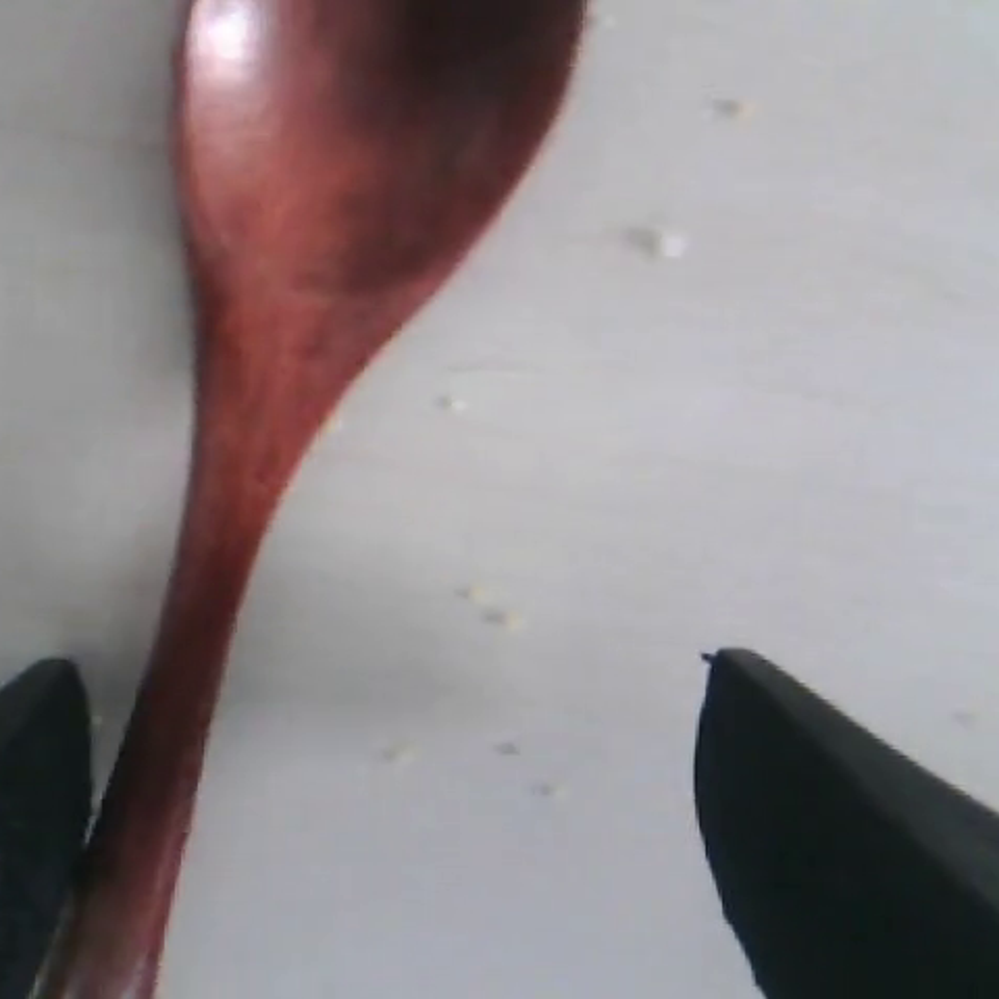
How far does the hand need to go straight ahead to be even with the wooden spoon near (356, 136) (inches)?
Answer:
About 0.6 in along the axis.
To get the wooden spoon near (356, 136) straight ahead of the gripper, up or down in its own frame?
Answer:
It's up.
